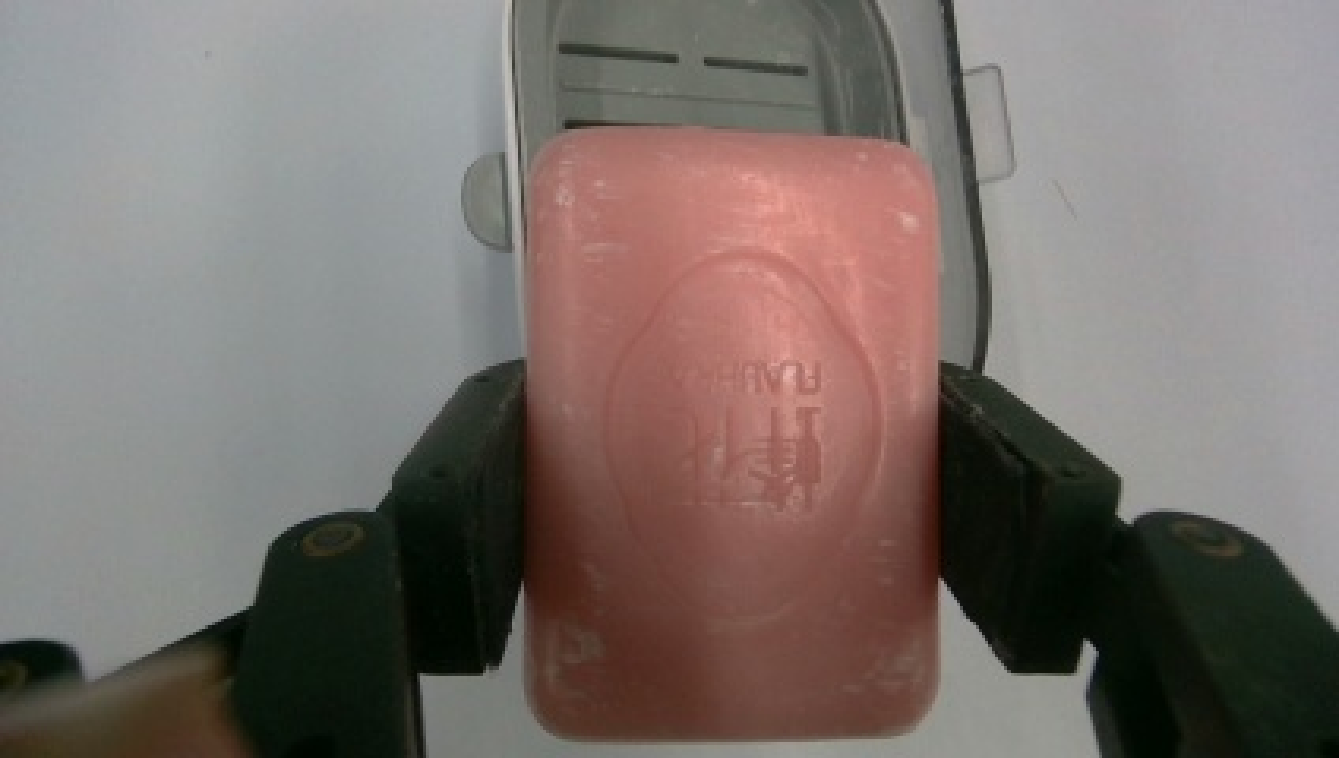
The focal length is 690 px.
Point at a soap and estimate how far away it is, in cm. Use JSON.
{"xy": [731, 247], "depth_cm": 8.3}
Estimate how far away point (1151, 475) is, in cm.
17.9
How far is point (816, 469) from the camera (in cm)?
8.4
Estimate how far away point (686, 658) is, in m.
0.08
